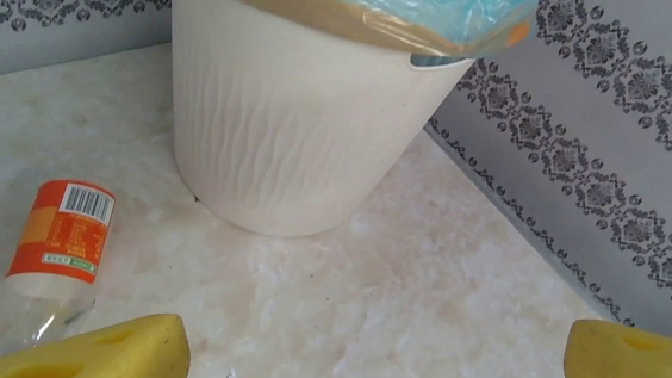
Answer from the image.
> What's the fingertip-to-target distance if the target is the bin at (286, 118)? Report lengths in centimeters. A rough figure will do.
I'd put it at 25 centimeters.
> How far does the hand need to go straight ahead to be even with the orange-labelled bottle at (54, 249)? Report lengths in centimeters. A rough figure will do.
20 centimeters in the pointing direction.
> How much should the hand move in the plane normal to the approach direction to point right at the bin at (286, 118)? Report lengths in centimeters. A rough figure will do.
The sideways and vertical offset from the gripper's axis to the bin at (286, 118) is 6 centimeters to the left and 4 centimeters down.
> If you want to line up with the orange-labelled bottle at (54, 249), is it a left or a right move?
The orange-labelled bottle at (54, 249)? left.
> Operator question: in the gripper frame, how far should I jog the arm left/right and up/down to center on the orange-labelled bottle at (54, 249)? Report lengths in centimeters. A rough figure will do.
The gripper should go 23 centimeters to the left and 12 centimeters down.
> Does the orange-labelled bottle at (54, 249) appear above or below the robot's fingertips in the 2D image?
In the 2D image, the orange-labelled bottle at (54, 249) is above the robot's fingertips.
